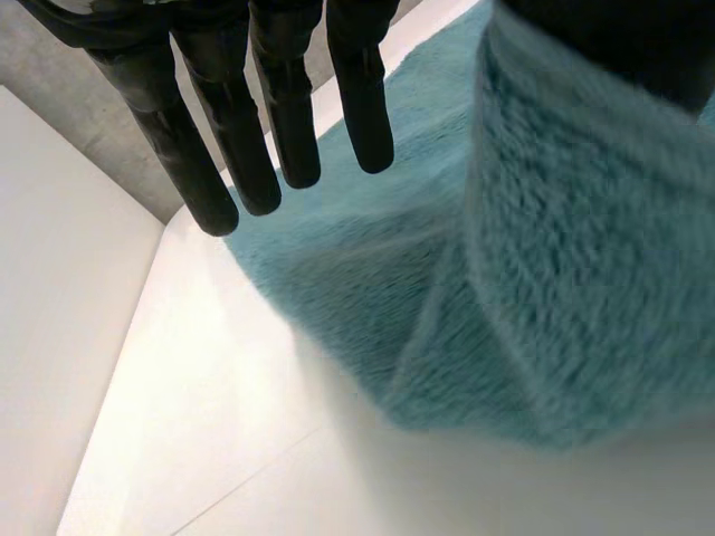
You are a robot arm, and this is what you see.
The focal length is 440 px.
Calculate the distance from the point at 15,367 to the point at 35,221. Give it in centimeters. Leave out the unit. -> 17.8
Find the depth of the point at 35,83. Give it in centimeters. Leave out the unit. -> 53.5
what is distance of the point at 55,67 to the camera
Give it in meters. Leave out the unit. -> 0.532
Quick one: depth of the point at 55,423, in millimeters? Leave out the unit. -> 294
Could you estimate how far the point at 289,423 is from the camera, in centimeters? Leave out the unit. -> 17.5
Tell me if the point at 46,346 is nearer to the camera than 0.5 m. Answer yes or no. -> Yes.
